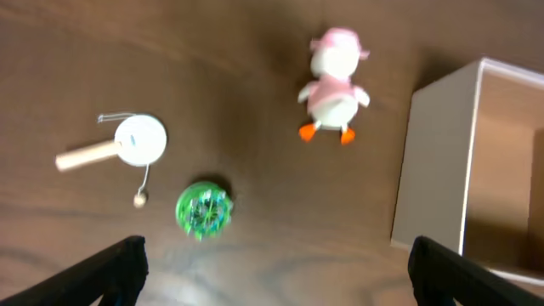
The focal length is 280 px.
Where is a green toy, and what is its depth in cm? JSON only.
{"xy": [205, 203], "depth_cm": 26.1}
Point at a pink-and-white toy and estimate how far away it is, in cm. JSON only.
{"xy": [331, 93], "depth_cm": 28.3}
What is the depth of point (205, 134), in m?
0.304
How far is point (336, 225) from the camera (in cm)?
31.6
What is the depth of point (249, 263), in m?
0.296
